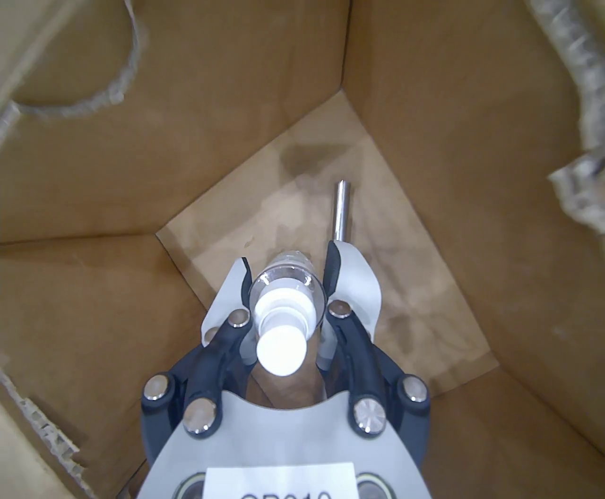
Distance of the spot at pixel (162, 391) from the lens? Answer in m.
Estimated at 0.066m.
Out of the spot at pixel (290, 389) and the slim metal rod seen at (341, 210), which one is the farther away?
The farther one is the spot at pixel (290, 389).
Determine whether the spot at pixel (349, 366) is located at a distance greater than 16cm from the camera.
No
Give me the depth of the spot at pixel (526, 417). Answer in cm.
Looks like 14.8cm.
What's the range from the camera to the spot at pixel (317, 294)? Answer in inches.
Approximately 4.1in.
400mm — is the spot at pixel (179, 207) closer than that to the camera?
Yes
